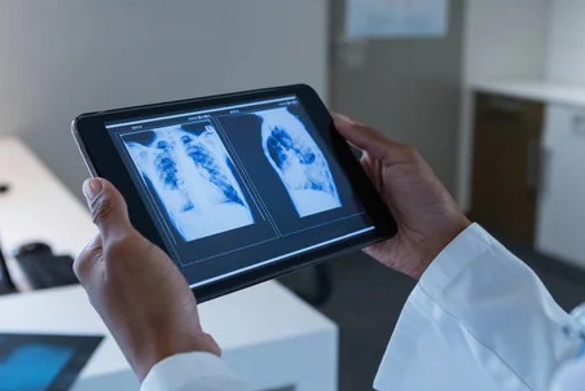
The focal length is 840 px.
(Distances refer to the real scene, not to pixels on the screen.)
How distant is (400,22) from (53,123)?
64.4 inches

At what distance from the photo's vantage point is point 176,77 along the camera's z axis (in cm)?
338

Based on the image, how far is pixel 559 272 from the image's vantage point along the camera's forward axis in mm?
3677

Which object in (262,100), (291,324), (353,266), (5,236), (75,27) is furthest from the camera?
(353,266)

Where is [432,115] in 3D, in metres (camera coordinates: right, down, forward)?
(0.68, -0.39, 4.08)

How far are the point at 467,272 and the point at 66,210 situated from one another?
1524mm

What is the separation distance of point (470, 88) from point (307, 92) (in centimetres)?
317

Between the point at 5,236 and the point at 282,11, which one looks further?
the point at 282,11

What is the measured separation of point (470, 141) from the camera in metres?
4.18

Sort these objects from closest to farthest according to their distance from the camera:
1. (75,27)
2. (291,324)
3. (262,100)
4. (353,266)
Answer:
(262,100)
(291,324)
(75,27)
(353,266)

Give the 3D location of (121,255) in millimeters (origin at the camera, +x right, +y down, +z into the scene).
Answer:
(-155, 54, 766)

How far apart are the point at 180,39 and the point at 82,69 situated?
406 mm

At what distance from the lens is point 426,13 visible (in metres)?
3.92

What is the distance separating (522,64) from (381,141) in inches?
133

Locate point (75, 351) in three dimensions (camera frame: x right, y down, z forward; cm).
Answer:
(-34, 24, 132)

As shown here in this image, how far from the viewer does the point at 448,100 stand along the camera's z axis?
410 centimetres

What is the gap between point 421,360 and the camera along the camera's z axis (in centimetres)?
104

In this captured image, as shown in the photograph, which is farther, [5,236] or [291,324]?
[5,236]

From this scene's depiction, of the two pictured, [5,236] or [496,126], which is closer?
[5,236]

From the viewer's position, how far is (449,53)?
159 inches

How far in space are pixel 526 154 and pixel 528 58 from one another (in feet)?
2.28

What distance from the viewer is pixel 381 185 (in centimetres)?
111

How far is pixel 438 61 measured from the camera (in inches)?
158
